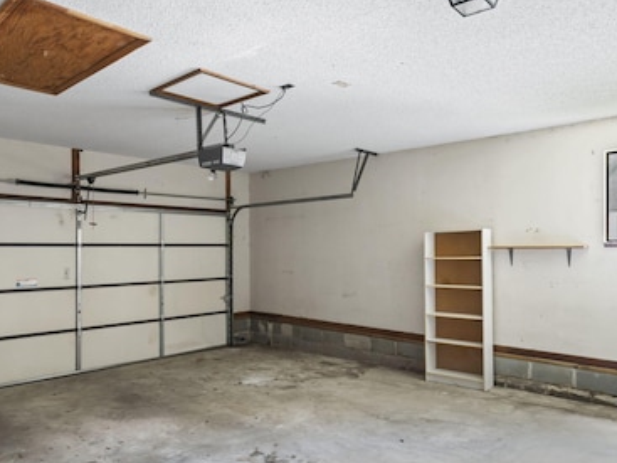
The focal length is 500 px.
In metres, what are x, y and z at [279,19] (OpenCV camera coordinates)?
(-0.15, -1.08, 2.56)

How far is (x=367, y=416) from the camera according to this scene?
419 cm

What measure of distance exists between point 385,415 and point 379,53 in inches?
115

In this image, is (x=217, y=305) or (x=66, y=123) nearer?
(x=66, y=123)

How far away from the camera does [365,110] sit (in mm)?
4270

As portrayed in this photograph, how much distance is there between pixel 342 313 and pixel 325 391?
1709 millimetres

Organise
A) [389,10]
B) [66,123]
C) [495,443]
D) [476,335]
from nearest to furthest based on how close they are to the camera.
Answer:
[389,10] < [495,443] < [66,123] < [476,335]

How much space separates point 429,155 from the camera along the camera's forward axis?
579 centimetres

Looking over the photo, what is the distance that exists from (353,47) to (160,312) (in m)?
4.63

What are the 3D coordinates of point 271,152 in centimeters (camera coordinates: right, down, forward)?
(-46, -94, 595)

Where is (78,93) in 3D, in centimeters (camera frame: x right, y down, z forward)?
(-172, -102, 362)

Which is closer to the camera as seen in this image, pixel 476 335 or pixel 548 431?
pixel 548 431

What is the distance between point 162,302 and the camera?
6.42 meters

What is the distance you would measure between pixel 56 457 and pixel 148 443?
62cm

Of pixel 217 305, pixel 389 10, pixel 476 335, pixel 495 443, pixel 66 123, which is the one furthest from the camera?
pixel 217 305

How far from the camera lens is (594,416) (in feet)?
13.9

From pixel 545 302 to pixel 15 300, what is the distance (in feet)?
17.9

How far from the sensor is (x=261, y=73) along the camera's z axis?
3307mm

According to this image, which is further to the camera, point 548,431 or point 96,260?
point 96,260

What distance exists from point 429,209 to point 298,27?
11.5ft

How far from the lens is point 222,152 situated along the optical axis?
3.68 metres

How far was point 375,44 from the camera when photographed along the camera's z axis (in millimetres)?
2908

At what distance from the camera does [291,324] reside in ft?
23.3
